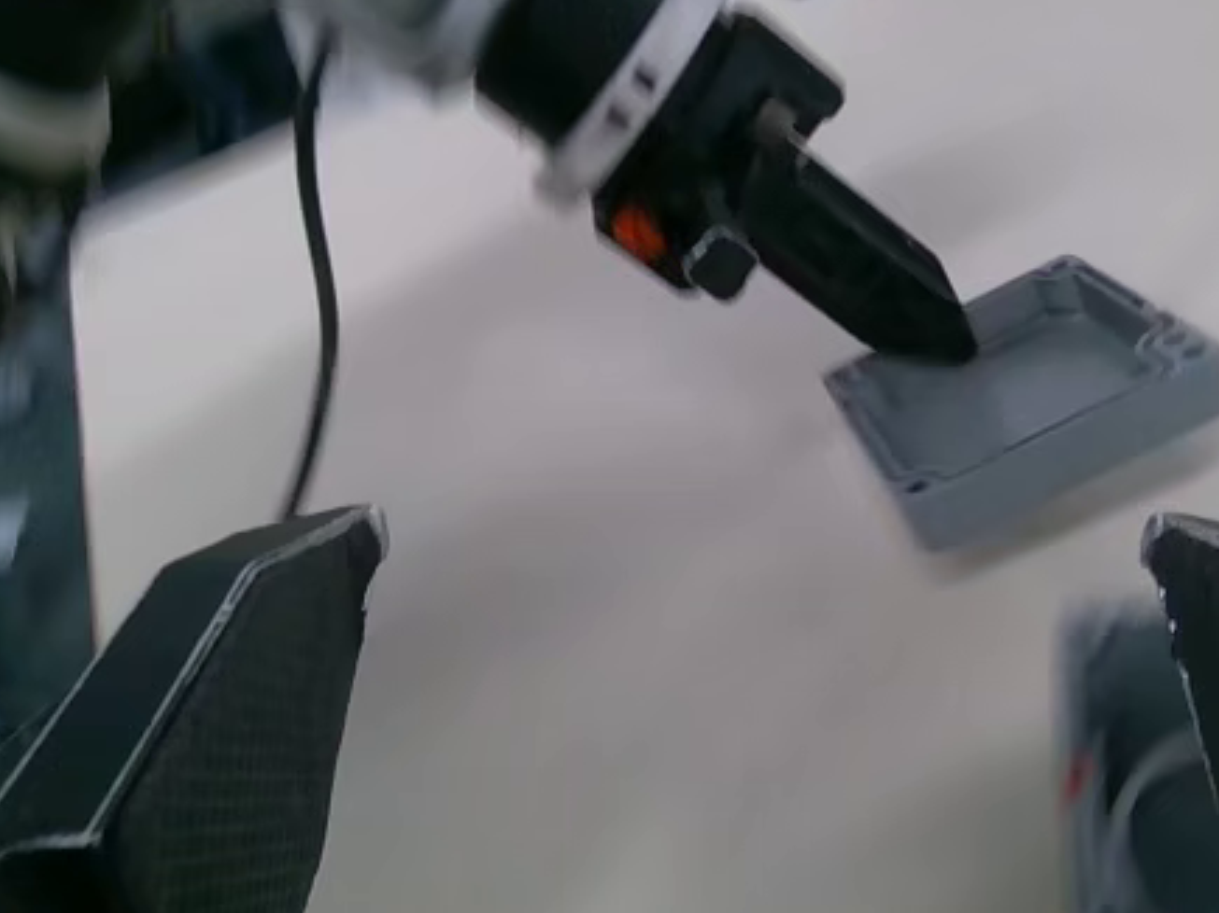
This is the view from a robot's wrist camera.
I'm curious how wide the grey box @ x=1091, y=376 is.
A. 0.108 metres
B. 0.076 metres
-> B
How far is the grey box @ x=1091, y=376 from where the picture was taken?
A. 0.170 metres
B. 0.259 metres
-> B
